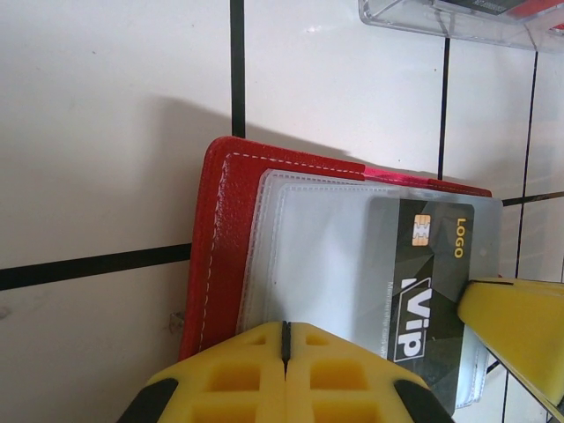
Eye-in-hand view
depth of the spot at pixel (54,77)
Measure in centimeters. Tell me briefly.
Somewhere near 6.4 centimetres.
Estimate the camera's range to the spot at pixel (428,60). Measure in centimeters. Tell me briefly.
It's 13.6 centimetres away.
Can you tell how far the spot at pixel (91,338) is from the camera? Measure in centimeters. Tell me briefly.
Depth: 7.3 centimetres.
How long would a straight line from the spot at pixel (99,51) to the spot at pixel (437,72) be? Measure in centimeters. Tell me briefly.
About 12.6 centimetres, straight-line.
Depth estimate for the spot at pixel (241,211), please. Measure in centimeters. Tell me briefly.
Around 8.2 centimetres.
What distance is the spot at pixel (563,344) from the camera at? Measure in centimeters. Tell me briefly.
The depth is 10.8 centimetres.
